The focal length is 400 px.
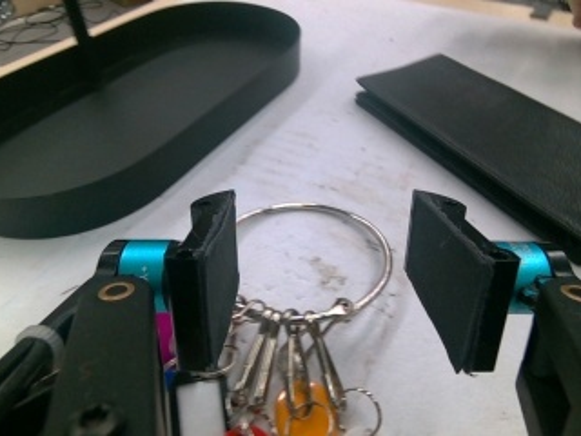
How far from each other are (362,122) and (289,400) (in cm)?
20.4

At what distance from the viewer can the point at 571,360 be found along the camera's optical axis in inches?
2.36

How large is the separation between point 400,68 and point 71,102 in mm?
259

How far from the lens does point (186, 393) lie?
0.143 metres

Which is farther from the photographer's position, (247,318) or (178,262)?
(247,318)

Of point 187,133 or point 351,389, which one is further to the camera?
point 187,133

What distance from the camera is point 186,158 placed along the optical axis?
0.789ft

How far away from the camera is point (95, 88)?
1.056ft

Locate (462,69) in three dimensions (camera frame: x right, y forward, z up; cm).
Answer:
(13.1, 30.1, 11.3)

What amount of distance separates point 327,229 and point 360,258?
25 mm

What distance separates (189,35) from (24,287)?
0.966 feet

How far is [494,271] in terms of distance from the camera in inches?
2.91

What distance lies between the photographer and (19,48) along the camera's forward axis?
1876 millimetres

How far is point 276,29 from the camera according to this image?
0.364 meters

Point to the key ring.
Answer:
(385, 260)

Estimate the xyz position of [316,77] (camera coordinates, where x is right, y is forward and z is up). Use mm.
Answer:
(22, 336, 120)

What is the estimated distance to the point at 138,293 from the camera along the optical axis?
0.068 m

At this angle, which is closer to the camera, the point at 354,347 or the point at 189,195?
the point at 354,347
